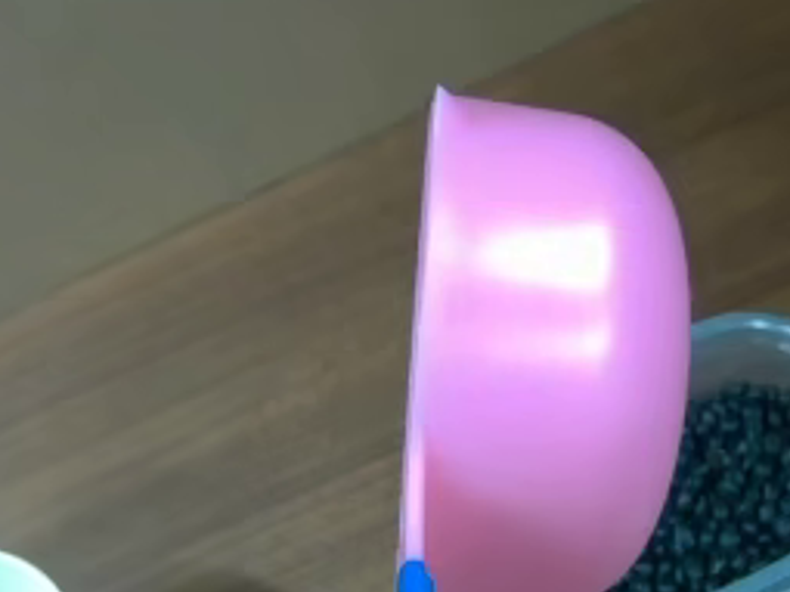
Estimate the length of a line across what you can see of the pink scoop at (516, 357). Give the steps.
Physical size ≈ 3.1 cm
Endpoints: (412, 350), (687, 370)
Size in pixels = √((687 - 412)² + (370 - 350)²) = 276 px
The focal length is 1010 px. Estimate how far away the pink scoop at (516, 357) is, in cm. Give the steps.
Distance from the camera = focal length · physical size / size in pixels = 1010 · 3.1 / 276 = 11.3 cm
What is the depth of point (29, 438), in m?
0.607
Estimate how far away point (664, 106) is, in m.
0.614
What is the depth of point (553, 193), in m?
0.113
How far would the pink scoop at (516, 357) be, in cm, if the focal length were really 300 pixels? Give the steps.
Distance from the camera = focal length · physical size / size in pixels = 300 · 3.1 / 276 = 3.4 cm
